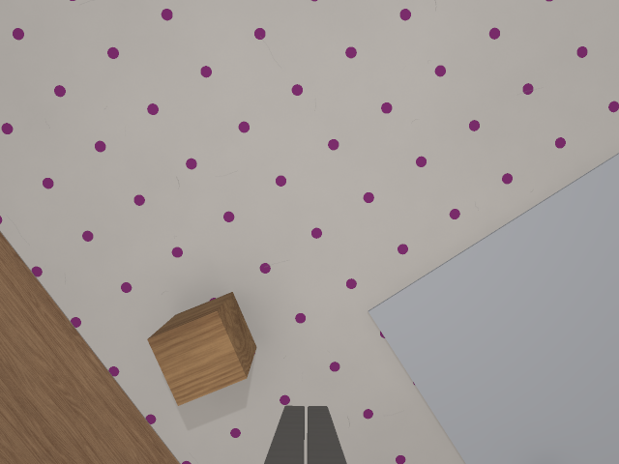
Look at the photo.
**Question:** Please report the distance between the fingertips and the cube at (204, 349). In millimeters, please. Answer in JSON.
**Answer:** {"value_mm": 74}

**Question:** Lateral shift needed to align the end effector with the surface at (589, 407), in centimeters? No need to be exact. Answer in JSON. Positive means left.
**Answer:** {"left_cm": -18}

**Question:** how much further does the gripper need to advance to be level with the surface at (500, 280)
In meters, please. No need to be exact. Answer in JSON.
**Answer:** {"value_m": 0.09}

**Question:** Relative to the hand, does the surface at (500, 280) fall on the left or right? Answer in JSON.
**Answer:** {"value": "right"}

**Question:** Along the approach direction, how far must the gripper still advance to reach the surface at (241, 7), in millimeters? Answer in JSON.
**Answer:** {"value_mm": 85}

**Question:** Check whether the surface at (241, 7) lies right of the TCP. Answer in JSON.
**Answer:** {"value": false}

